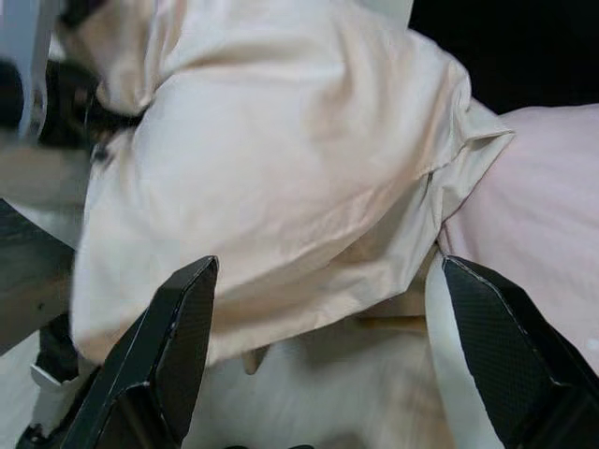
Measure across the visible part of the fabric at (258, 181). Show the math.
Actual span ≈ 30.8 cm
Edge pixels: (91, 180), (476, 183)
Span in the image = √((476 - 91)² + (183 - 180)²) = 385 px
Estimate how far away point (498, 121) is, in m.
0.341
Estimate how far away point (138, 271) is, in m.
0.234
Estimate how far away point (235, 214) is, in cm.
24.1
